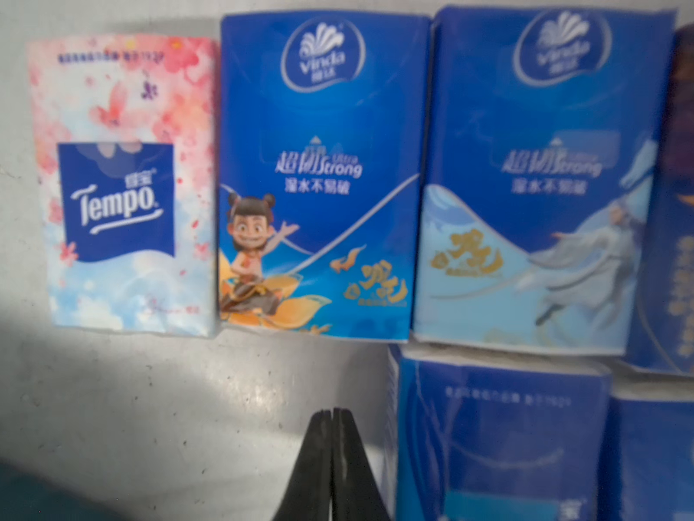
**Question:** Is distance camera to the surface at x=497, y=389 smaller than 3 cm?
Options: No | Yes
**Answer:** No

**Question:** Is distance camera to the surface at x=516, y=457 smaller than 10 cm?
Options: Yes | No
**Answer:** Yes

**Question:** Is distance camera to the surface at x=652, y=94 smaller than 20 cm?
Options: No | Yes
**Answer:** Yes

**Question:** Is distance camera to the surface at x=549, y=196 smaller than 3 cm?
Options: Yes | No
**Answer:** No

